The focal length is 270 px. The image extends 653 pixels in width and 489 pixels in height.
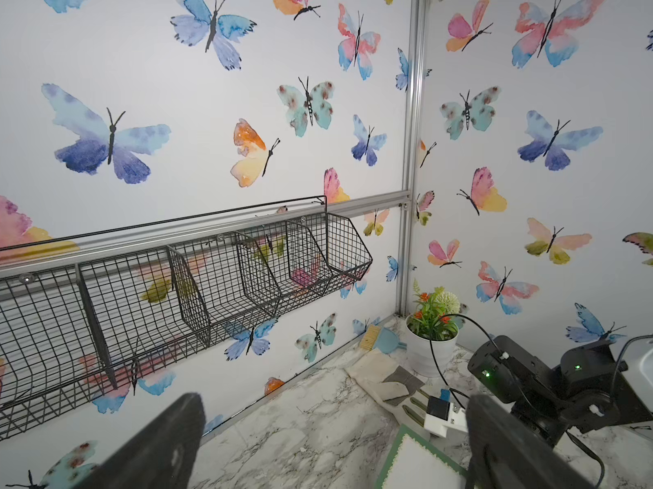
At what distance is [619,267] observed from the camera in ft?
1.835

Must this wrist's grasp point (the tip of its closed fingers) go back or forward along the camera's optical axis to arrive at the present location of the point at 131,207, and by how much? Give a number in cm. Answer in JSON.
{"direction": "forward", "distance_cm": 32.1}

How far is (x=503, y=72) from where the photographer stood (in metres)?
0.644

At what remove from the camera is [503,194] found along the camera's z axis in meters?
0.694

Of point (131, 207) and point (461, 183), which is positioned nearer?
point (131, 207)

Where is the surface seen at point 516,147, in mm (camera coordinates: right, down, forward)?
(457, -219, 654)

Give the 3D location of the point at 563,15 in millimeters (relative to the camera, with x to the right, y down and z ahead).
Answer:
(479, -435, 552)

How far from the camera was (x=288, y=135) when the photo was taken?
0.573m

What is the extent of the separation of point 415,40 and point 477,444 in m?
0.910

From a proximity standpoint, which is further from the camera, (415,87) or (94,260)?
(415,87)

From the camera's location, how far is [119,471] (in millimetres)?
62

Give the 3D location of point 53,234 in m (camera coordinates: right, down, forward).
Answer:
(-0.357, -0.013, 0.364)

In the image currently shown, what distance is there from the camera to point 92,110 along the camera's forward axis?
0.366 m

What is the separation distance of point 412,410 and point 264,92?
68.5 cm

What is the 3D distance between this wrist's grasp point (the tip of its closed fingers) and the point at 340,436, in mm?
559

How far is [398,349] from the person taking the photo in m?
0.789

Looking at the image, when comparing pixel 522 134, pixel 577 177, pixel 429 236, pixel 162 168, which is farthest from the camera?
pixel 429 236

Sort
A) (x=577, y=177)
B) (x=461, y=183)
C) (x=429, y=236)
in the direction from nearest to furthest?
(x=577, y=177) → (x=461, y=183) → (x=429, y=236)

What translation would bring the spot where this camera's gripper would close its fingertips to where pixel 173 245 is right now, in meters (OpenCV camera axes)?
(-0.248, -0.051, 0.352)

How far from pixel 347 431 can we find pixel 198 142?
59.1cm

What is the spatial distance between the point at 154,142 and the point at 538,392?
61.8 cm

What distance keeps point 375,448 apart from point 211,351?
1.228ft

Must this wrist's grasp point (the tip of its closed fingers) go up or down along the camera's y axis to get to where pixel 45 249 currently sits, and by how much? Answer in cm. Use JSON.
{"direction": "up", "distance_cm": 4.6}

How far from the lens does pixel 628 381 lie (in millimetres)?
274

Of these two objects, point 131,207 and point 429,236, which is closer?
point 131,207

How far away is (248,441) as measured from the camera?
54.9cm

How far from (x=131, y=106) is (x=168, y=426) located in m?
0.452
